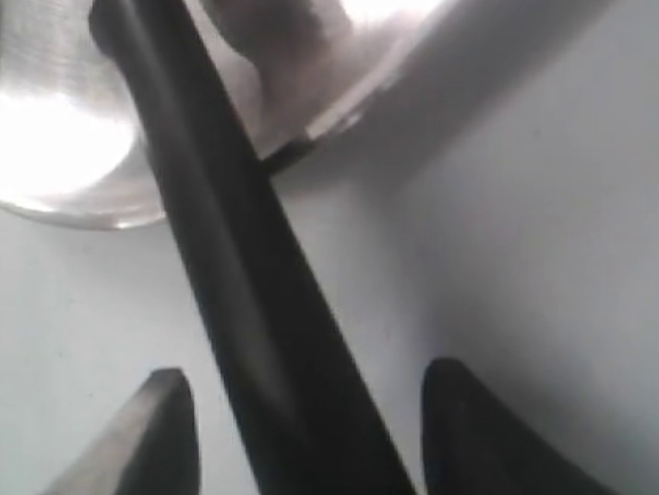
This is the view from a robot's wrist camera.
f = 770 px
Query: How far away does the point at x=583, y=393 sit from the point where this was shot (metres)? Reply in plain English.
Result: The point at x=583, y=393 lies at roughly 0.12 meters from the camera.
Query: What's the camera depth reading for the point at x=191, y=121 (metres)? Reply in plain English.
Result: The z-distance from the camera to the point at x=191, y=121 is 0.11 meters.
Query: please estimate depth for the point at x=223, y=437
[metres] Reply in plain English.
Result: The point at x=223, y=437 appears at a camera distance of 0.17 meters.
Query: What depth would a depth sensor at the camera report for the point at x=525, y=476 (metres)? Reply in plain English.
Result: In this image, the depth of the point at x=525, y=476 is roughly 0.08 meters.
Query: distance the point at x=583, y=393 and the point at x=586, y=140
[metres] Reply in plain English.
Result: The Euclidean distance from the point at x=583, y=393 to the point at x=586, y=140 measures 0.04 meters.
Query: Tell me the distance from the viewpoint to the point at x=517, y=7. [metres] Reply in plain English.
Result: The distance from the camera to the point at x=517, y=7 is 0.12 meters.
